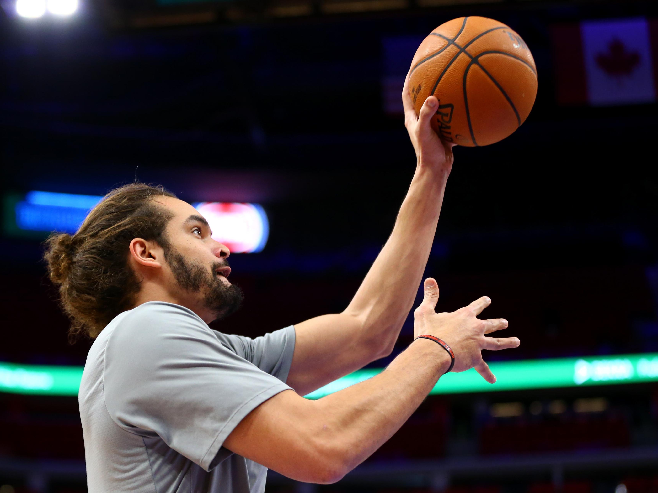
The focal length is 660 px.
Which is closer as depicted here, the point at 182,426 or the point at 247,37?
the point at 182,426

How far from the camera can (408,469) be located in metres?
11.1

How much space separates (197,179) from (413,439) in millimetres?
6257

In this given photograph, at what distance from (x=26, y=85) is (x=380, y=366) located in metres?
8.34

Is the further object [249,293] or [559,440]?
[249,293]

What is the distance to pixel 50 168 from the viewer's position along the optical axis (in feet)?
39.6

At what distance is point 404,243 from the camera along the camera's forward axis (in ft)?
6.92

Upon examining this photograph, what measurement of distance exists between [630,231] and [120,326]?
1401 centimetres

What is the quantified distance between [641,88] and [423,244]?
22.7 ft

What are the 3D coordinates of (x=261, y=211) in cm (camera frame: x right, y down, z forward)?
(-140, -72, 1378)

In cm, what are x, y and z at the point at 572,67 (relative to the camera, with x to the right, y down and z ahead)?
(289, -212, 787)

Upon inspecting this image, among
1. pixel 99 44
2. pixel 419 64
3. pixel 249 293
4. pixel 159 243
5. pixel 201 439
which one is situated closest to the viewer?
pixel 201 439

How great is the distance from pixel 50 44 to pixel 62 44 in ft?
0.72

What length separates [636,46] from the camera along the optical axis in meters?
7.70

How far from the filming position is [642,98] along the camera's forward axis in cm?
785

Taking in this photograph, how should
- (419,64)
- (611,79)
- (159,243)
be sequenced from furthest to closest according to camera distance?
(611,79) > (419,64) > (159,243)

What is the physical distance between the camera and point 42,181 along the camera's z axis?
491 inches

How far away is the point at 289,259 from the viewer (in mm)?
14574

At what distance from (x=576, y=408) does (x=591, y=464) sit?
2444mm

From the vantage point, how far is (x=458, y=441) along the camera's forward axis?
1234 centimetres

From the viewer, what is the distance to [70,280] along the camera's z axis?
1.89 m

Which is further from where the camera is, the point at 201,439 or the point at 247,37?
the point at 247,37

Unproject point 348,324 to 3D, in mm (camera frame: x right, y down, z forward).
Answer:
(62, 250, 2108)
